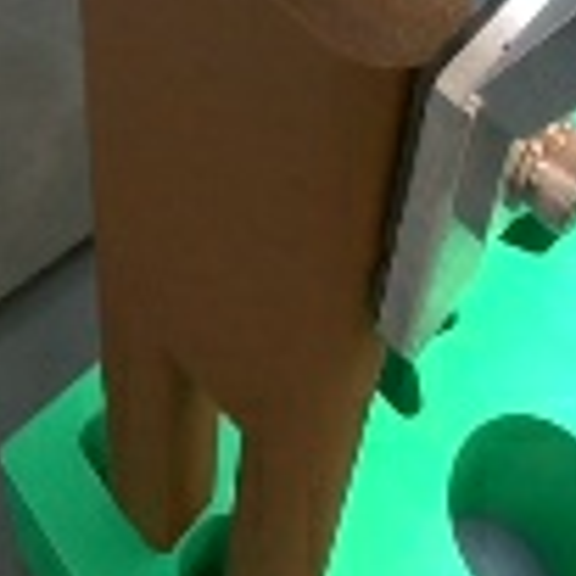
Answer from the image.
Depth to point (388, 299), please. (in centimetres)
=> It's about 13.2 cm away.
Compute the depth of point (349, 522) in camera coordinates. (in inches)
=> Estimated at 9.9 in.
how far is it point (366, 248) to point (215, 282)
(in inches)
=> Close to 1.4 in.
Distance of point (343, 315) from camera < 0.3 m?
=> Yes
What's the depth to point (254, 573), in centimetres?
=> Depth: 19.5 cm.
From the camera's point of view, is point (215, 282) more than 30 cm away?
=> No
